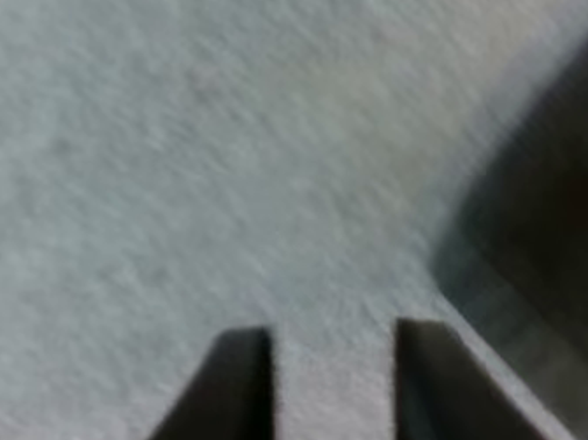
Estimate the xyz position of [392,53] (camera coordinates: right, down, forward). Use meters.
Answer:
(0.025, -0.042, 0.266)

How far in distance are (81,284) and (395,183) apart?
93mm

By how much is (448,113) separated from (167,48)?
0.275 feet

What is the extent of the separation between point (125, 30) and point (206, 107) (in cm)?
3.7

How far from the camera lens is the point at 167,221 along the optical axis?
0.285 m

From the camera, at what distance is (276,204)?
272 millimetres

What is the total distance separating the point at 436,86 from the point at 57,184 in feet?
0.369

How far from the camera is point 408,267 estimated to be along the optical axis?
25.6 centimetres

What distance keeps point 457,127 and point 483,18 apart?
0.090 ft

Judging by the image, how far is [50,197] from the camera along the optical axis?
30.2 cm

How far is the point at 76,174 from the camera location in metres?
0.300

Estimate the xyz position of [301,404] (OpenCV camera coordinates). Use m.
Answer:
(0.002, 0.044, 0.261)

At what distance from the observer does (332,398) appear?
25.7 cm

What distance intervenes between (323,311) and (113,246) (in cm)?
6.5

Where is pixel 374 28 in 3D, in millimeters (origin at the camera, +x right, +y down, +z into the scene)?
(20, -49, 269)

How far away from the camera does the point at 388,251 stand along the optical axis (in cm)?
25.8

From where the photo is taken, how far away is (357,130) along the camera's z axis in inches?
10.49

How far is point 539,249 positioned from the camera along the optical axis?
0.233 m
